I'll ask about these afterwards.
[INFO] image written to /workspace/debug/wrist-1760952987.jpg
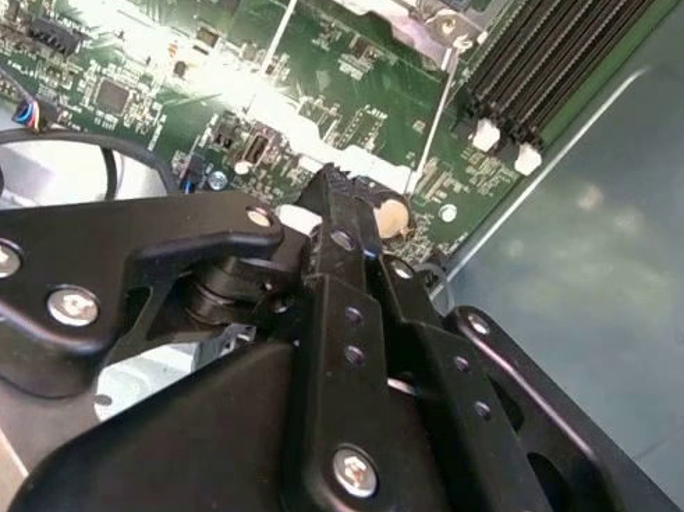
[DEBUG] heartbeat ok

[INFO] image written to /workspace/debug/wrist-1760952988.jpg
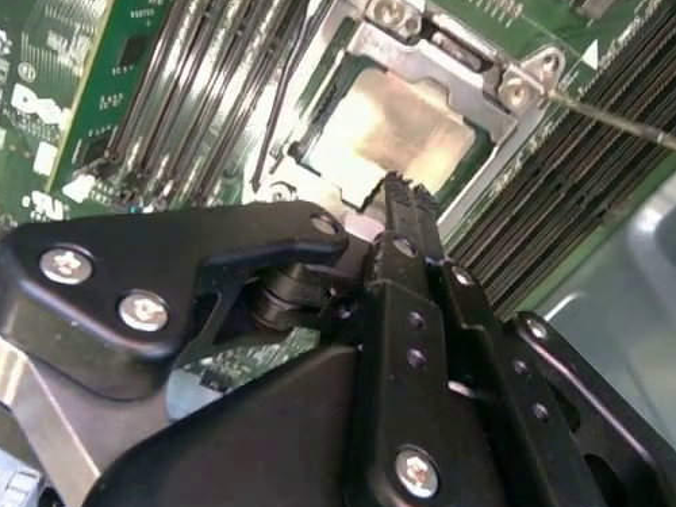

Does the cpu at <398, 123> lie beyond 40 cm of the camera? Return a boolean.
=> False
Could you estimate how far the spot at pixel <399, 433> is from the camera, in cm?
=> The spot at pixel <399, 433> is at a depth of 6.7 cm.
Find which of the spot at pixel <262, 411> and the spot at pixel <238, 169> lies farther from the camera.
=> Of the pair the spot at pixel <262, 411> and the spot at pixel <238, 169>, the one farther out is the spot at pixel <238, 169>.
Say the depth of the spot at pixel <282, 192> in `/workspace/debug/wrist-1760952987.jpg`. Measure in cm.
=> The distance from the camera to the spot at pixel <282, 192> in `/workspace/debug/wrist-1760952987.jpg` is 23.7 cm.
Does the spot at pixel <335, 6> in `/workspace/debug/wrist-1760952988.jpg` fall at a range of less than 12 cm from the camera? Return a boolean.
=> False
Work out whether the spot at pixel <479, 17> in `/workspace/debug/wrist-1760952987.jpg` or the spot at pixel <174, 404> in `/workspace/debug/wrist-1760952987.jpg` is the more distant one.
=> Seen from the camera, of the spot at pixel <479, 17> in `/workspace/debug/wrist-1760952987.jpg` and the spot at pixel <174, 404> in `/workspace/debug/wrist-1760952987.jpg` the further one is the spot at pixel <479, 17> in `/workspace/debug/wrist-1760952987.jpg`.
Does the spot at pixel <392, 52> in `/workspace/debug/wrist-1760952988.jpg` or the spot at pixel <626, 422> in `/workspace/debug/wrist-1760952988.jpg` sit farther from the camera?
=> Of the pair the spot at pixel <392, 52> in `/workspace/debug/wrist-1760952988.jpg` and the spot at pixel <626, 422> in `/workspace/debug/wrist-1760952988.jpg`, the one farther out is the spot at pixel <392, 52> in `/workspace/debug/wrist-1760952988.jpg`.
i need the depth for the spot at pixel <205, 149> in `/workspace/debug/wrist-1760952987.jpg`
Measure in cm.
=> From the lens, the spot at pixel <205, 149> in `/workspace/debug/wrist-1760952987.jpg` is about 22.2 cm away.
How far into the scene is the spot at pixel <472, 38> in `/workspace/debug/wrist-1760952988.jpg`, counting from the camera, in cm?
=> The camera sees the spot at pixel <472, 38> in `/workspace/debug/wrist-1760952988.jpg` at a depth of 15.5 cm.
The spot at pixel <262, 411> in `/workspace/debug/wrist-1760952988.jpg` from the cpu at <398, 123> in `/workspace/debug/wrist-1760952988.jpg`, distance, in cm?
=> The distance of the spot at pixel <262, 411> in `/workspace/debug/wrist-1760952988.jpg` from the cpu at <398, 123> in `/workspace/debug/wrist-1760952988.jpg` is about 11.9 cm.
